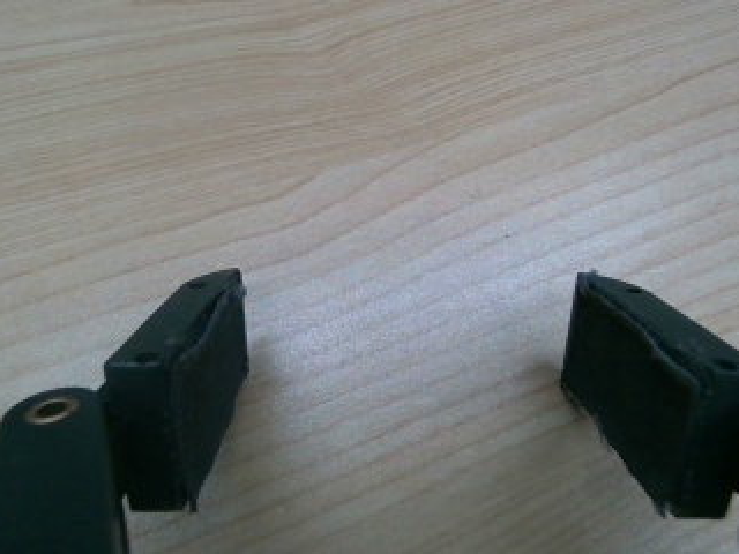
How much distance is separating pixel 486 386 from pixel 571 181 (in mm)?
65

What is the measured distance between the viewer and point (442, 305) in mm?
122

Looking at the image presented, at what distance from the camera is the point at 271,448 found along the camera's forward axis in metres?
0.106

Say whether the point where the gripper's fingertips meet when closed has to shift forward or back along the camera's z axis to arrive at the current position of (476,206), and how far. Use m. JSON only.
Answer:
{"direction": "forward", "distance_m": 0.021}

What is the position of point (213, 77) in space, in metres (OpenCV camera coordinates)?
(-0.048, -0.062, 0.153)

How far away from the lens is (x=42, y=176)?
5.30 inches

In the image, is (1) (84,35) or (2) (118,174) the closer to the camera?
(2) (118,174)

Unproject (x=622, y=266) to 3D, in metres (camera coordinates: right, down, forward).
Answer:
(0.064, -0.003, 0.128)

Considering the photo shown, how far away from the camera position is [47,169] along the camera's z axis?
136 mm

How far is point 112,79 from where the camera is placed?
5.96 inches

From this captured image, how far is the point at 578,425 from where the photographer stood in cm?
11.0

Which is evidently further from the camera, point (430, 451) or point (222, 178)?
point (222, 178)

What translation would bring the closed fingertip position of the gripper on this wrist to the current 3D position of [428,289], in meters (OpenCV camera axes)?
(0.007, -0.004, 0.010)

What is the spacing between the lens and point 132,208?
131 millimetres

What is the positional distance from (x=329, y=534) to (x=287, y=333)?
44mm

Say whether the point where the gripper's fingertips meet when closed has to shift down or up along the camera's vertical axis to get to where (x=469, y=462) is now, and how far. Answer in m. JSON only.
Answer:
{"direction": "down", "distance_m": 0.032}

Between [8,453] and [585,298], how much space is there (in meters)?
0.086

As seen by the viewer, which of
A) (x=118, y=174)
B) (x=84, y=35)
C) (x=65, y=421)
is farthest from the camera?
(x=84, y=35)

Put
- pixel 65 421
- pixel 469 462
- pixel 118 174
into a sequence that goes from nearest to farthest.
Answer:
pixel 65 421
pixel 469 462
pixel 118 174

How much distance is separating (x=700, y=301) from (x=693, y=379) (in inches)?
2.83

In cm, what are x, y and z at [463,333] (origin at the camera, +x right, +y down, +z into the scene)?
(2.2, 1.3, 11.9)

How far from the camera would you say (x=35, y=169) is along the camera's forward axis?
13.6 cm

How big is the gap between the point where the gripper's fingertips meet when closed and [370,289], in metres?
0.012

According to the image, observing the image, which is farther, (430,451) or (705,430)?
(430,451)

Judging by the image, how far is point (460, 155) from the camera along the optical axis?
0.467 ft

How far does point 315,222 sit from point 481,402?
0.061m

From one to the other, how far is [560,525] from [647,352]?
48mm
